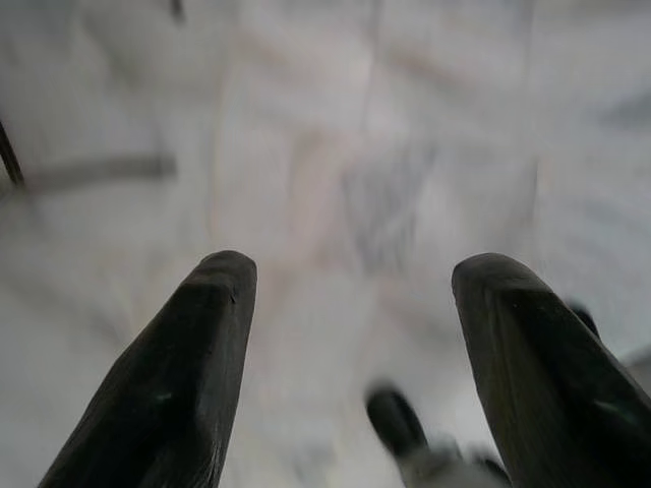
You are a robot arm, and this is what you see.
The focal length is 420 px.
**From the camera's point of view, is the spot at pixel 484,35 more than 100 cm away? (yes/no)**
no

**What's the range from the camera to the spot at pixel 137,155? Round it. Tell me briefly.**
81 cm, roughly.

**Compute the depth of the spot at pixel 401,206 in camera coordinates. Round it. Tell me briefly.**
72 cm, roughly.

